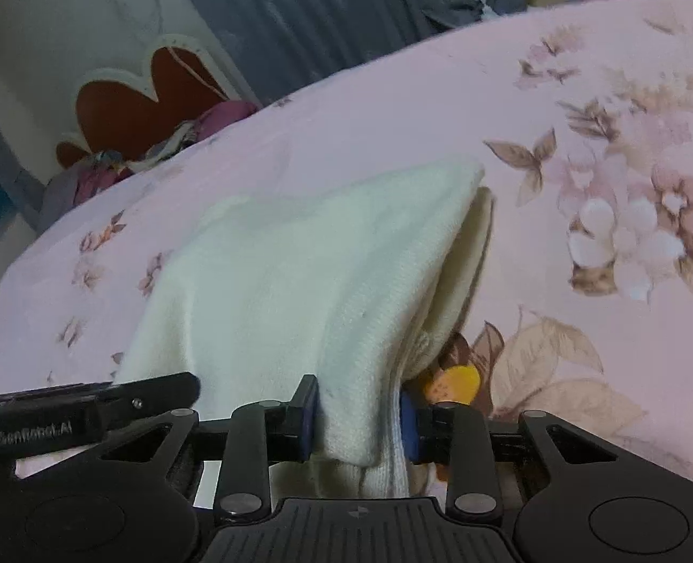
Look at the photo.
Distance from camera: which is greater, pixel 587,175 or pixel 366,266?
Pixel 587,175.
Distance from camera: which is greater, pixel 513,184 or pixel 471,373?
Pixel 513,184.
Distance from camera: which is greater, pixel 373,152 or pixel 179,74?
Pixel 179,74.
Pixel 501,124 — depth?
~24.6cm.
